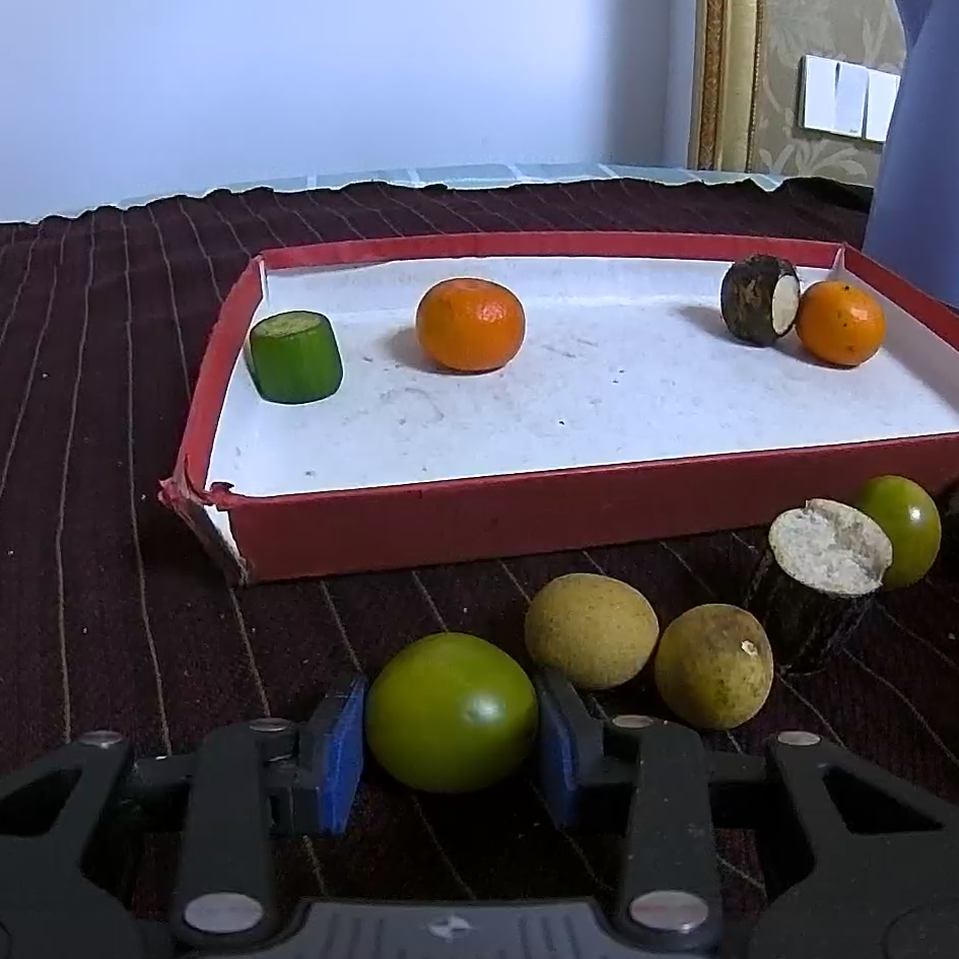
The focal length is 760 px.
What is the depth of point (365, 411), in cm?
27.5
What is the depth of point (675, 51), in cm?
75.3
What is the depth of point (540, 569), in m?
0.21
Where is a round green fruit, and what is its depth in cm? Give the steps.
Pixel: (452, 712)
Endpoints: (443, 792), (461, 633)
Size in pixels = √((461 - 443)² + (792 - 633)²) = 160 px
Real size ≈ 3.2 cm
Distance from the camera = focal length × real size / size in pixels = 760 × 3.2 / 160 = 15.2 cm
